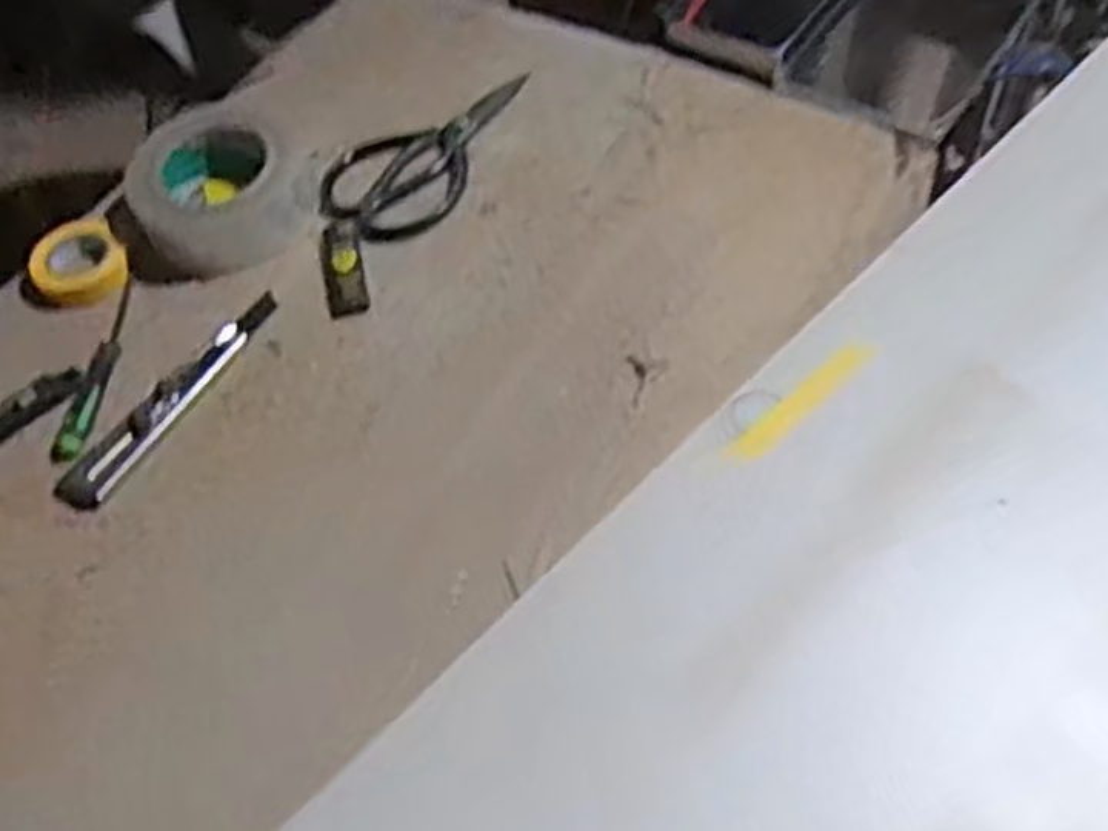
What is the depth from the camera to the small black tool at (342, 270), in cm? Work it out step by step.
Edges: (335, 221), (350, 315)
Actual size across the view ~ 6.4 cm
Size in pixels = sqrt((350 - 335)**2 + (315 - 221)**2) = 95 px
Focal length ~ 1180 px
Distance from the camera = focal length * actual size / size in pixels = 1180 * 6.4 / 95 = 79.5 cm
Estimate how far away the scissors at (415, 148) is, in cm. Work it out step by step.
Edges: (326, 172), (522, 87)
Actual size across the view ~ 15.6 cm
Size in pixels = sqrt((522 - 326)**2 + (172 - 87)**2) = 214 px
Distance from the camera = focal length * actual size / size in pixels = 1180 * 15.6 / 214 = 86.0 cm
